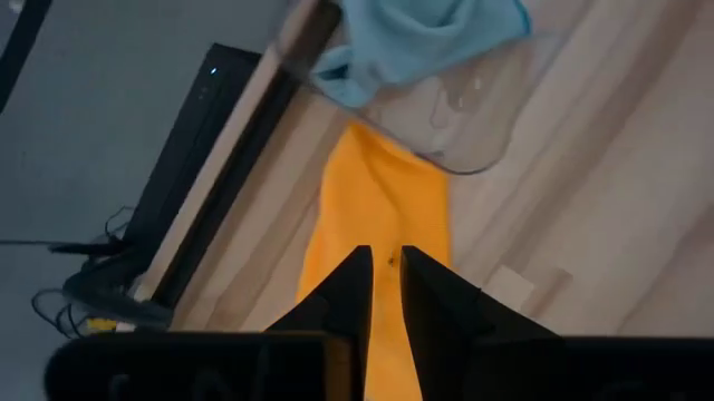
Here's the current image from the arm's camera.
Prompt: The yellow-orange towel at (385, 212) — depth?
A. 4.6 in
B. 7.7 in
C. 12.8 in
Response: C. 12.8 in

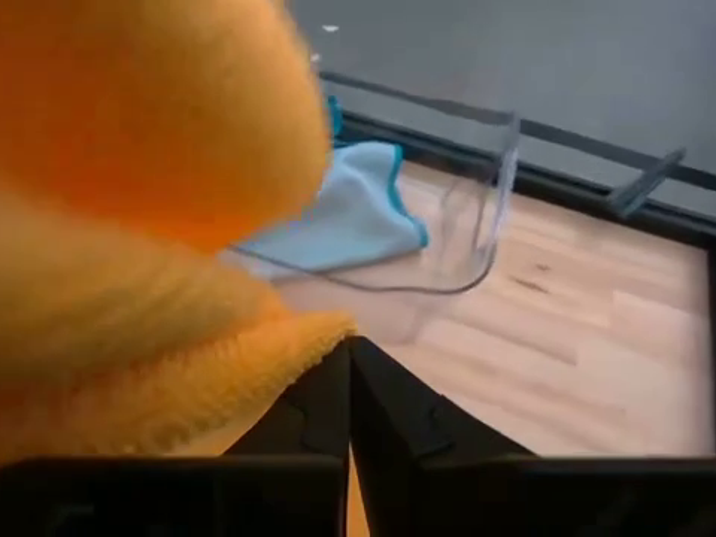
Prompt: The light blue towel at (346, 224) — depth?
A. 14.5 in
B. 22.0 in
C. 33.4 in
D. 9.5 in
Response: A. 14.5 in

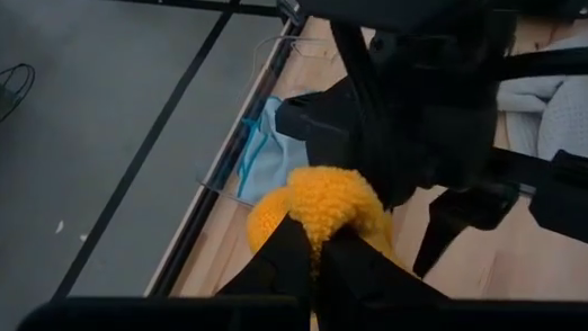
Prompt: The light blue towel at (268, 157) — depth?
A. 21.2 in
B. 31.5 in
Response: A. 21.2 in

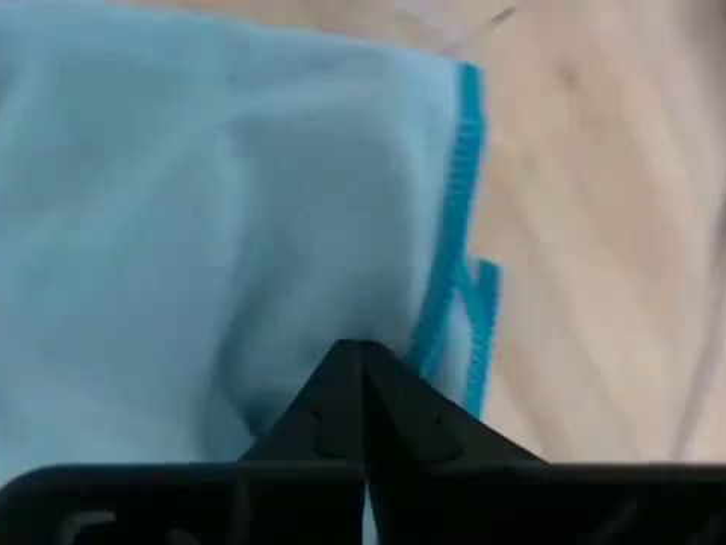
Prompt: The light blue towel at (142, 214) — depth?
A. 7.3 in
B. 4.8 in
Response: B. 4.8 in

